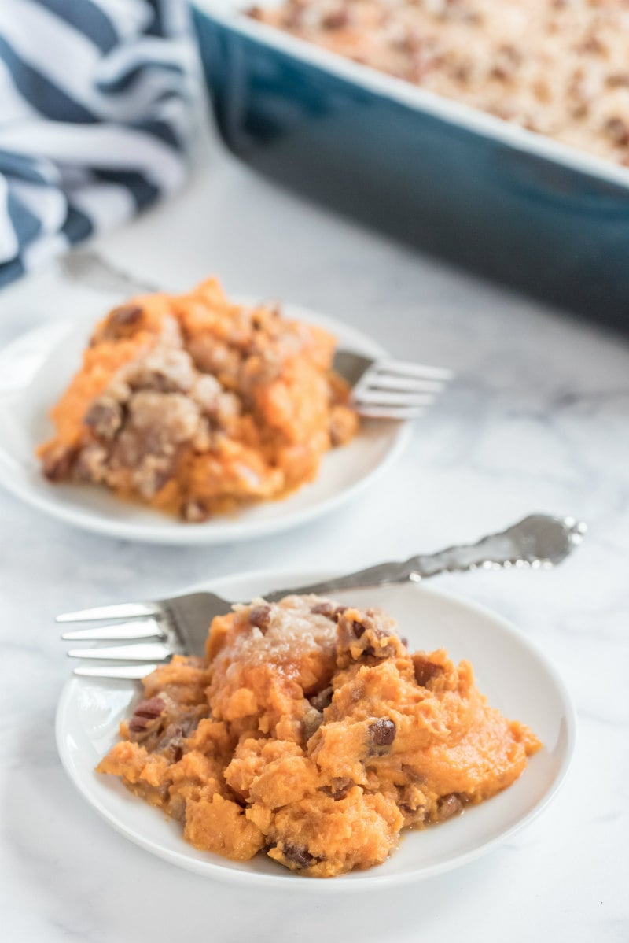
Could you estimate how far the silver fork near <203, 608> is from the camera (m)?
Approximately 0.59 metres.

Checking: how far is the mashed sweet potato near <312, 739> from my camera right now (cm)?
Approximately 52 centimetres.

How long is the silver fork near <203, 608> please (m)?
It's about 0.17 metres long.

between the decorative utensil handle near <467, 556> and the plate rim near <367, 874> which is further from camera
The decorative utensil handle sits farther back.

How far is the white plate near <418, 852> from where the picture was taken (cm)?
That's 51 centimetres.

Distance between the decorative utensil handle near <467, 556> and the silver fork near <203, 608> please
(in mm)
roughly 92 millimetres

